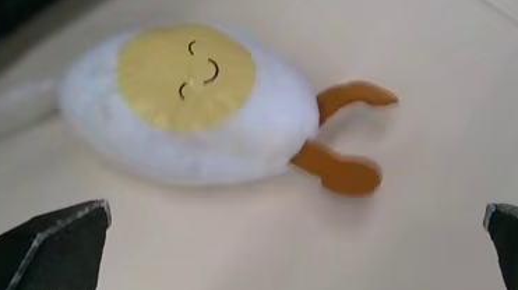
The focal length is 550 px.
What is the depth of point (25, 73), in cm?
19.0
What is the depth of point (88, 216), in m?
0.09
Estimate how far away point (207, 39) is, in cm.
18.4
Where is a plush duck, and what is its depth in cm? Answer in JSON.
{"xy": [187, 105], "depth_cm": 17.4}
